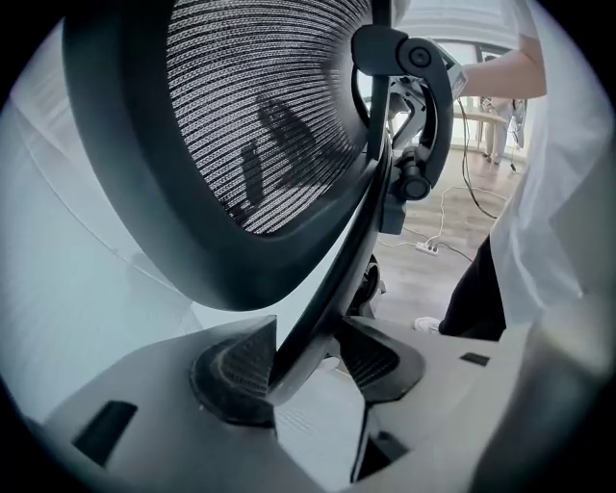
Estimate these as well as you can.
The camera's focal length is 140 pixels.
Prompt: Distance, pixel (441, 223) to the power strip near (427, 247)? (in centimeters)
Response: 33.2 cm

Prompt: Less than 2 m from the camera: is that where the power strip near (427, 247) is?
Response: yes

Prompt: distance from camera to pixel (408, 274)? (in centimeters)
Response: 96.9 cm

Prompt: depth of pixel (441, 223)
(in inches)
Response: 41.9 in

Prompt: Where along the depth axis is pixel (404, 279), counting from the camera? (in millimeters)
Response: 965 mm

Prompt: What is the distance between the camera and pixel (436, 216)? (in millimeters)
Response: 1127 mm

